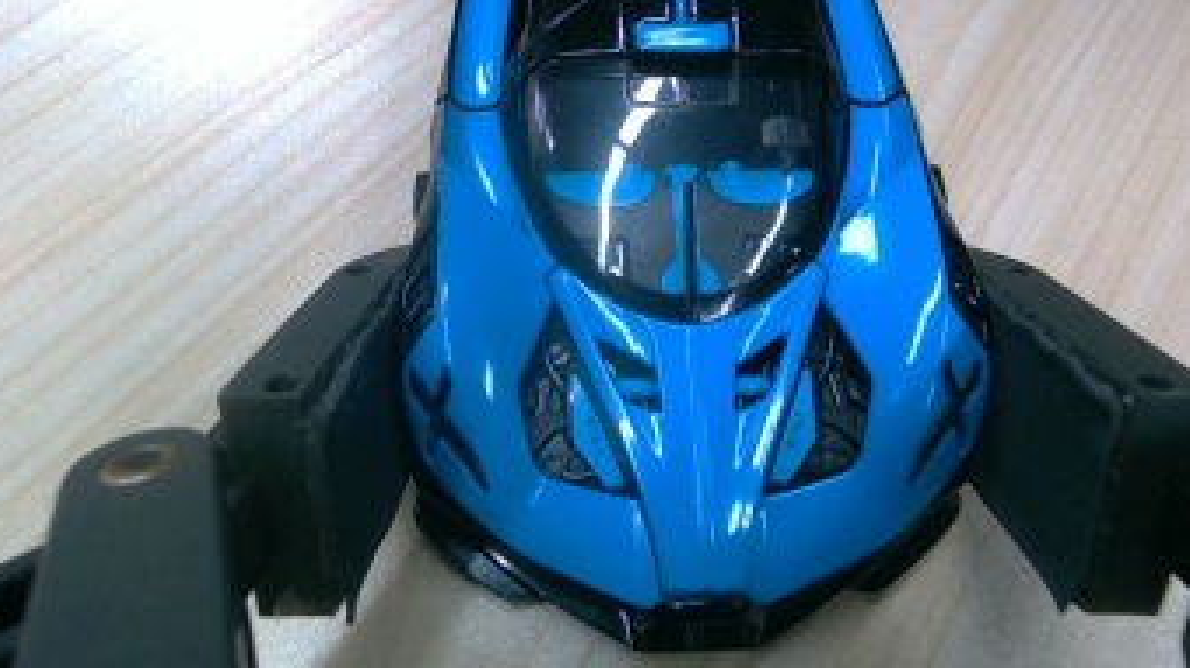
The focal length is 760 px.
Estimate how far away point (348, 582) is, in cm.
6.9
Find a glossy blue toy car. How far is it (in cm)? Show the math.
Location: (694, 320)
Edges: (418, 237), (957, 237)
Size in pixels = 957 − 418 = 539 px
Physical size ≈ 5.8 cm
Distance from the camera = focal length × physical size / size in pixels = 760 × 5.8 / 539 = 8.2 cm
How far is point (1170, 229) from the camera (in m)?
0.12
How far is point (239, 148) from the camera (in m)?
0.13
